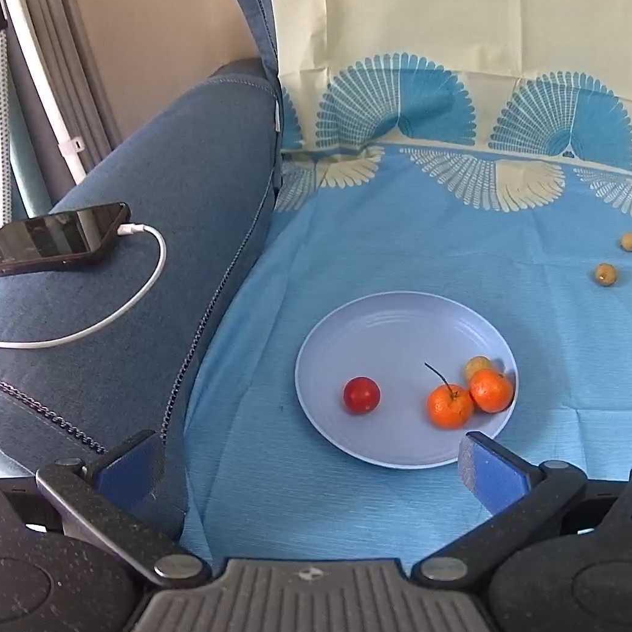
Is the width of the small red tomato @ [362, 395] above 3in? Return JSON.
Answer: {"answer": false}
Which one is more distant from the lens: the lilac plate @ [382, 338] or the small red tomato @ [362, 395]? Return JSON.
Answer: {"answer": "lilac plate"}
I want to know how far the lilac plate @ [382, 338] is from the small golden-brown fruit @ [605, 274]. Report lengths in inches. Return JSON.
Answer: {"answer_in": 11.3}
Order the blue bed sheet @ [629, 374] and the small golden-brown fruit @ [605, 274] by distance to the camera: which is closest? Return JSON.
Answer: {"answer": "blue bed sheet"}
